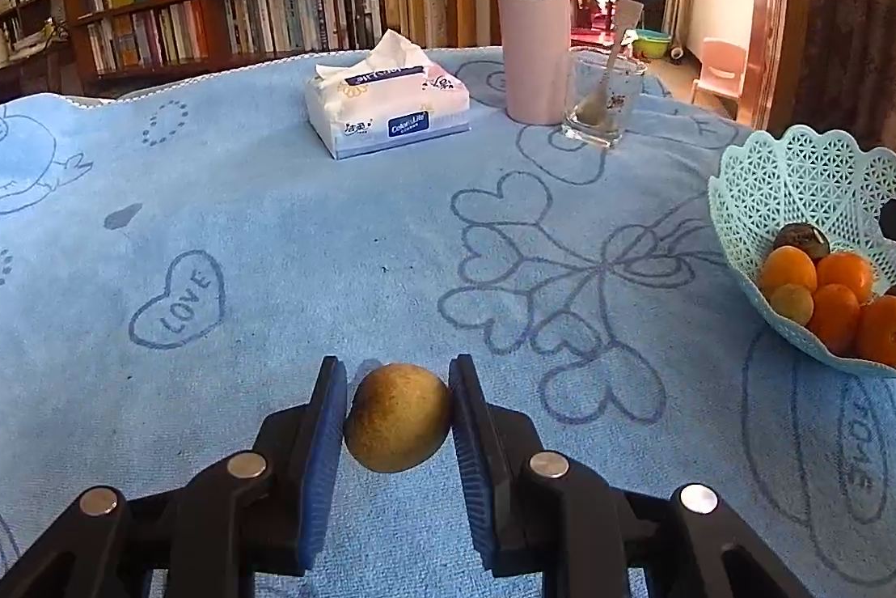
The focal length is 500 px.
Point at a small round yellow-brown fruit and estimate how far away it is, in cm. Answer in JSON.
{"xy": [399, 416], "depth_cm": 10.9}
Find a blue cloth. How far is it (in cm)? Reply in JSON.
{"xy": [94, 295], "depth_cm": 27.7}
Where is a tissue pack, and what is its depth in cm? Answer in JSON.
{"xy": [395, 98], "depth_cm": 39.8}
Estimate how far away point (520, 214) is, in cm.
32.3
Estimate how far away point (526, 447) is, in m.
0.084
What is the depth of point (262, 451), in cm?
8.3
